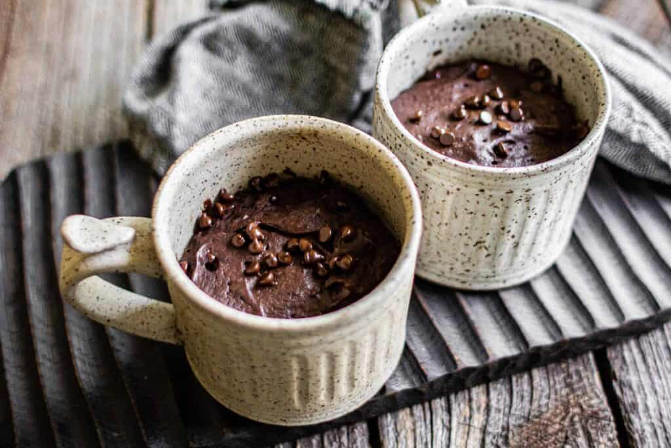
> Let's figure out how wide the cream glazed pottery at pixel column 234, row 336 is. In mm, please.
117
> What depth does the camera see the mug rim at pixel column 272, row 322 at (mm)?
375
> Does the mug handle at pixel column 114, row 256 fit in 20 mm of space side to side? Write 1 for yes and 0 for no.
0
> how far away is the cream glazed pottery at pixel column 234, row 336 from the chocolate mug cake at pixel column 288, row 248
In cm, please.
5
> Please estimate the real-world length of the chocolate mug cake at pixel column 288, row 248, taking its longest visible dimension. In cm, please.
8
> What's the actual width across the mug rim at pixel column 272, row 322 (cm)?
8
